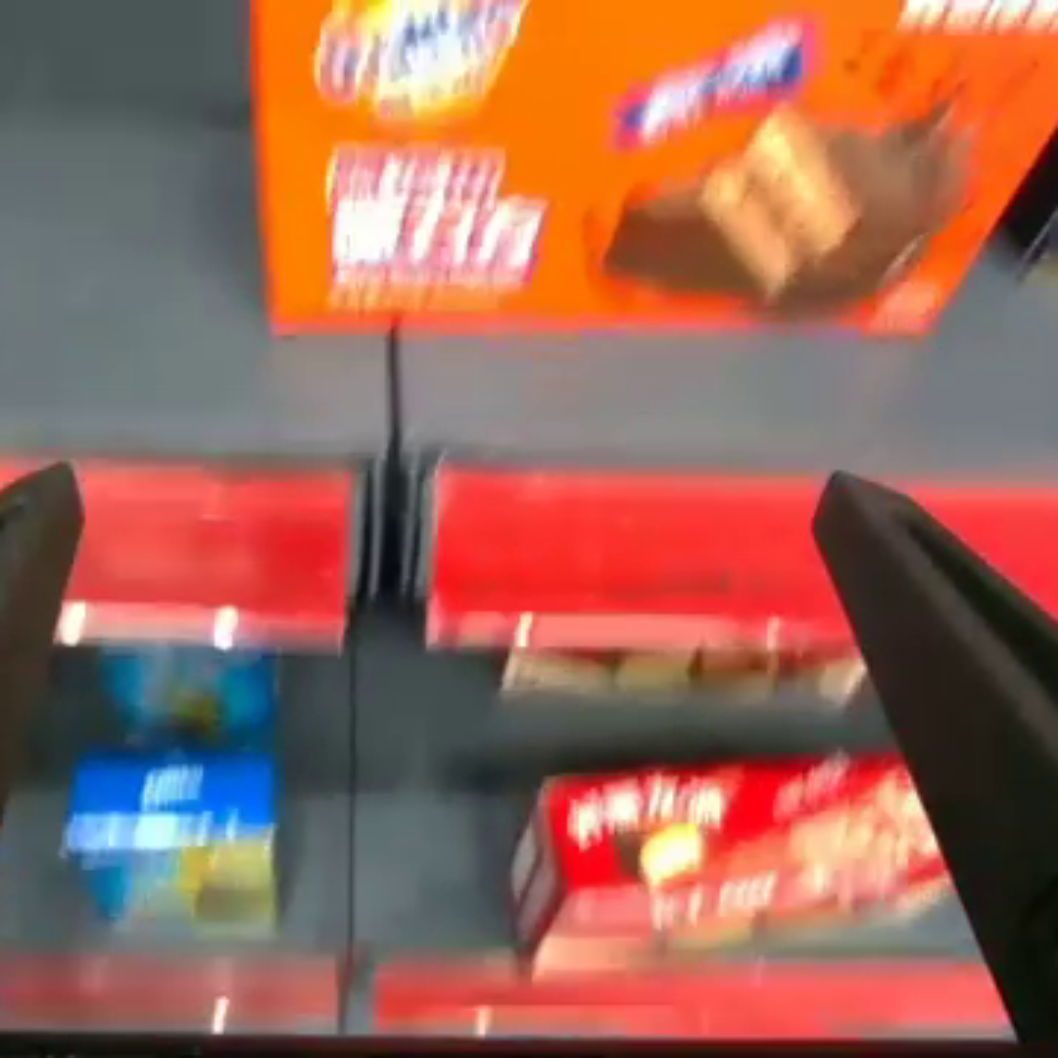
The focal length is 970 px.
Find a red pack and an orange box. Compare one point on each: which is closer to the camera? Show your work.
Red pack: at (674, 856), depth ~ 47.2 cm
Orange box: at (556, 163), depth ~ 21.2 cm
Comparison: 21.2 < 47.2
Closer: orange box
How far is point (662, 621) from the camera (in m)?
0.238
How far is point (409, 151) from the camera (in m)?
0.208
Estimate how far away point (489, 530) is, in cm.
22.3
